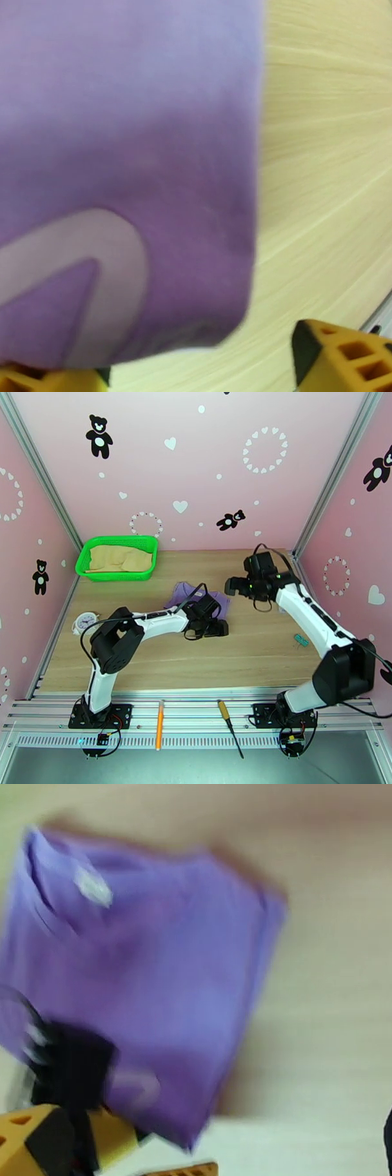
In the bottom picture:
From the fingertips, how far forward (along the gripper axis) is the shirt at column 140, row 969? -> approx. 18.9 cm
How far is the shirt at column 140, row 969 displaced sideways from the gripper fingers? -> 6.7 cm left
